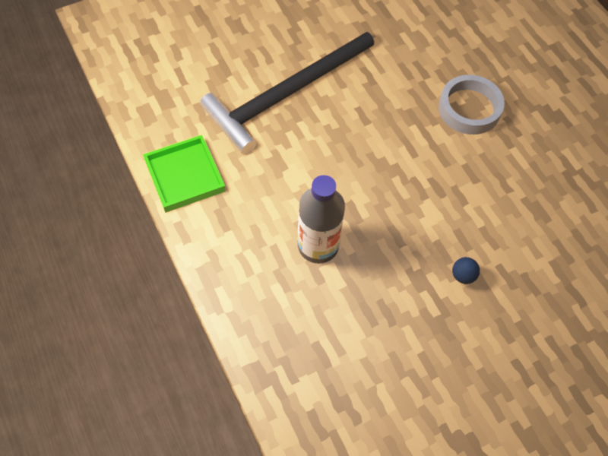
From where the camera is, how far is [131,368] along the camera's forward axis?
187.8 cm

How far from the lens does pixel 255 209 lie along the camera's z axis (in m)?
1.04

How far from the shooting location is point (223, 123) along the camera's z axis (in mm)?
1084

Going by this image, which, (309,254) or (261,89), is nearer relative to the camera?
(309,254)

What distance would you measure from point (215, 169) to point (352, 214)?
0.21 metres

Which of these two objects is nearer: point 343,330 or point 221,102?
point 343,330

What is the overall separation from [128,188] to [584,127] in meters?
1.38

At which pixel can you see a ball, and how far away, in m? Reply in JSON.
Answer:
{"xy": [466, 270], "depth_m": 0.969}

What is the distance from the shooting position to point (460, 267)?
97.4cm

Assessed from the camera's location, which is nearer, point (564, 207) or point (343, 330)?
point (343, 330)

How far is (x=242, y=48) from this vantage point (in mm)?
1182

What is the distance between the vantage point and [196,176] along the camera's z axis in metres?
1.06

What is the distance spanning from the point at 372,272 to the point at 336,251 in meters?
0.06

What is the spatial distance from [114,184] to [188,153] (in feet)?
3.67

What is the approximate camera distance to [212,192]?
1044 mm

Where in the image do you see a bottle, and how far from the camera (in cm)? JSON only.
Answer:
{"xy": [320, 220], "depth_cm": 90.3}

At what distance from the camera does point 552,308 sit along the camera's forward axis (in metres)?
0.98

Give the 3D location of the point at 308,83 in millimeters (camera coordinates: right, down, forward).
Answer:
(7, -225, 1138)

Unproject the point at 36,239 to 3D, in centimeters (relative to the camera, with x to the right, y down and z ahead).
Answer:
(-75.0, 3.3, 204.2)
